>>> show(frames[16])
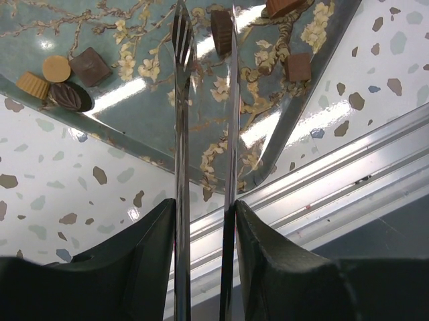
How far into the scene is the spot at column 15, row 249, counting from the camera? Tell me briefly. About 0.286 m.
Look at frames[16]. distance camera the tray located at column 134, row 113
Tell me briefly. Close to 0.256 m.
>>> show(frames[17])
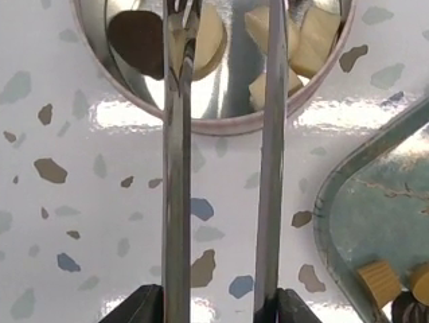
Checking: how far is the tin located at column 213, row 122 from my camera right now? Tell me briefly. 0.243 m from the camera.
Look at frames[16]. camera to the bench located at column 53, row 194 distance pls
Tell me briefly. It's 0.275 m away.
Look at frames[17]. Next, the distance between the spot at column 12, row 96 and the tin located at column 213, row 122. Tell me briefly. Just about 0.143 m.
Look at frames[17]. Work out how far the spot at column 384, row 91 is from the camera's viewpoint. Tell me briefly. That's 0.300 m.
